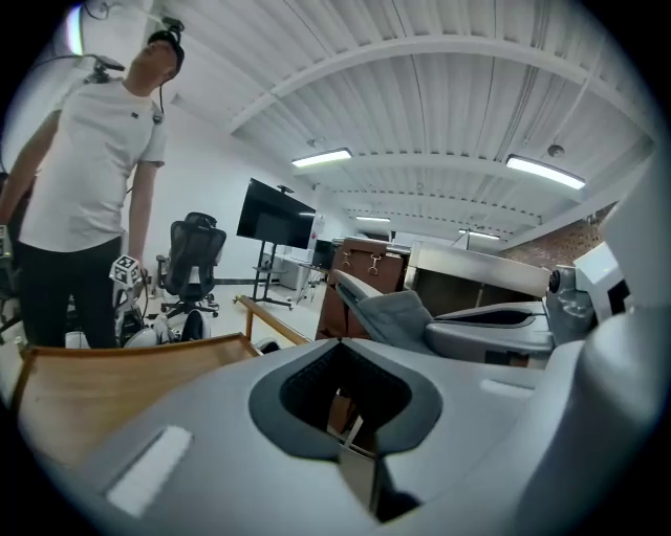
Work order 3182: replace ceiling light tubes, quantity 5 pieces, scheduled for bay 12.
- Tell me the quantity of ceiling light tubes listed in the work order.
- The work order lists 5 pieces.
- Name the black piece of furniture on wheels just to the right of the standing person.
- An office chair
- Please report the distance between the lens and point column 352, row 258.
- 548 mm.
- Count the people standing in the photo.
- One person
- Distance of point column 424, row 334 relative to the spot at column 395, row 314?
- 33 mm.
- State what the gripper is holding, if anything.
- Nothing clearly visible
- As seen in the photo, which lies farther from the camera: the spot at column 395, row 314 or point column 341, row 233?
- Point column 341, row 233.
